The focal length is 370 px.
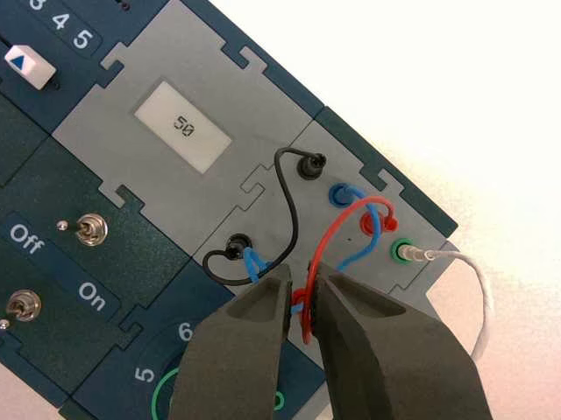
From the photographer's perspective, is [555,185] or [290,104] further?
[555,185]

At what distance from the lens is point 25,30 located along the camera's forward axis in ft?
0.65

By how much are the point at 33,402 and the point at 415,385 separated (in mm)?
227

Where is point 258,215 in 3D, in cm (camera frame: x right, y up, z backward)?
(-1.3, -0.3, -20.8)

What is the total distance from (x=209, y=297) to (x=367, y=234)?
0.313 ft

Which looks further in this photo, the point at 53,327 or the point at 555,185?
the point at 555,185

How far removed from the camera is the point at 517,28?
30.0 centimetres

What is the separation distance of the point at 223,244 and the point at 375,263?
86 millimetres

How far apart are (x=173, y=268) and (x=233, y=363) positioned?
145 millimetres

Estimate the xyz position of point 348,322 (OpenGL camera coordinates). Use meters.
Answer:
(0.016, -0.027, -0.089)

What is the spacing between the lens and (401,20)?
0.954 feet

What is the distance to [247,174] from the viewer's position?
0.679 ft

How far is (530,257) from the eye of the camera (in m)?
0.31

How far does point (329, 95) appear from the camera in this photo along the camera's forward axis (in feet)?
0.95

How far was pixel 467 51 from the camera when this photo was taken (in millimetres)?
298

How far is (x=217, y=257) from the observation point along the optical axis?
0.680ft

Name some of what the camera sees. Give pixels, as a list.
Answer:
- red wire (336, 227)

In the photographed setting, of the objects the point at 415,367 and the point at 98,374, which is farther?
the point at 98,374
